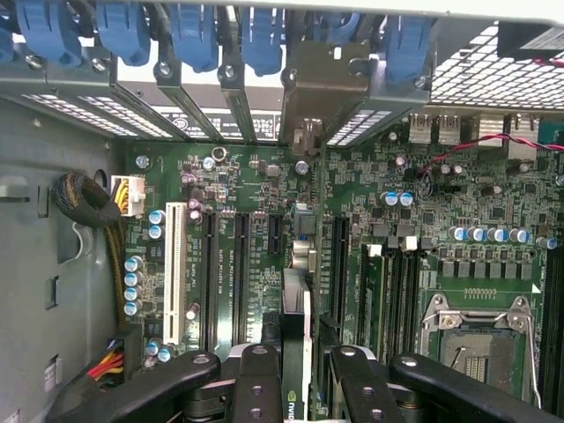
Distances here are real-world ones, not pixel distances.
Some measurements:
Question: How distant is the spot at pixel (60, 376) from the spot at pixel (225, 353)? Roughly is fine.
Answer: 9 cm.

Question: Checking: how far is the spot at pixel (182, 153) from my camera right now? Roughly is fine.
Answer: 22 cm.

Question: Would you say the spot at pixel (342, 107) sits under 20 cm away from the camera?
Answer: Yes.

